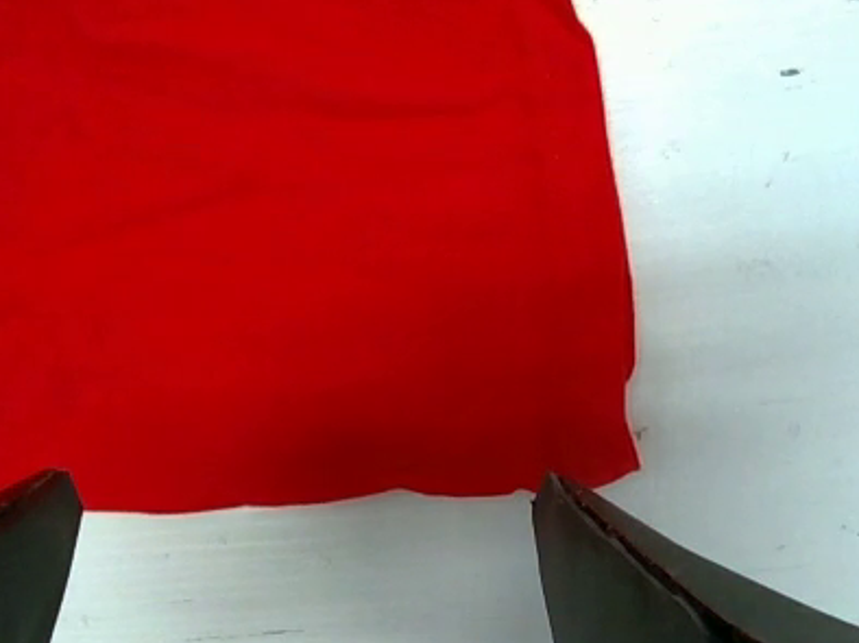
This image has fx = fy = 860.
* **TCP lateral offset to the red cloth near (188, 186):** Left by 1.4 inches.
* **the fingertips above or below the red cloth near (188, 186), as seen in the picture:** Below.
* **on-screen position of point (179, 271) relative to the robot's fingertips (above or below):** Above.
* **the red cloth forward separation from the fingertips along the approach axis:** 4.3 inches.
